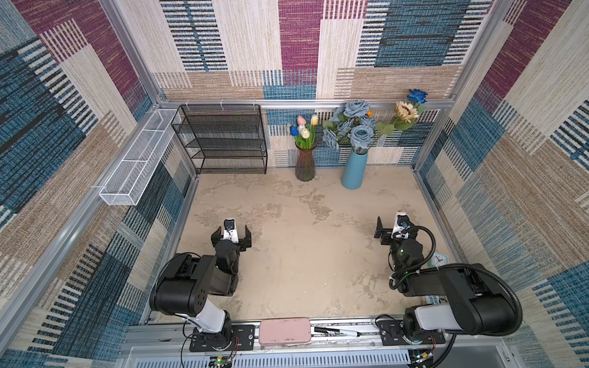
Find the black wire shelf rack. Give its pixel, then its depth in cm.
(231, 138), 113.1 cm
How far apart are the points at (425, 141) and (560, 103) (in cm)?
57.0
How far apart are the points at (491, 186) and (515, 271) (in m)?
0.280
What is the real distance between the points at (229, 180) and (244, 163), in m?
0.124
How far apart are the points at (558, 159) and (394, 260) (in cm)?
49.6
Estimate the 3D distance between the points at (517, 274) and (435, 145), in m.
0.641
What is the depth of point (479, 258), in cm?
86.6
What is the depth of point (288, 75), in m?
0.900
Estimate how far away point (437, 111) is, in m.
1.045
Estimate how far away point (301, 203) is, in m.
1.096
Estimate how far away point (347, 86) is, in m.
0.947
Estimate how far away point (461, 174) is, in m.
0.953
